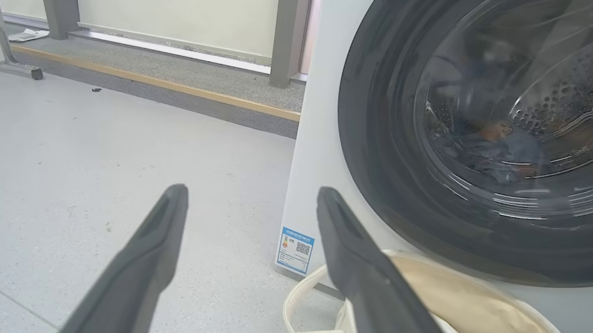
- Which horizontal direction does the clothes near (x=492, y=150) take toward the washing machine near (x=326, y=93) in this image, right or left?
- left
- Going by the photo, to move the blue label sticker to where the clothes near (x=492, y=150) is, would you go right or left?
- right
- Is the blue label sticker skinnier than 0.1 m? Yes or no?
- yes
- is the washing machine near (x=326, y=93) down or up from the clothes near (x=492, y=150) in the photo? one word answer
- up
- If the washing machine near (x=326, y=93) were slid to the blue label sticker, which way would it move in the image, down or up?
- down
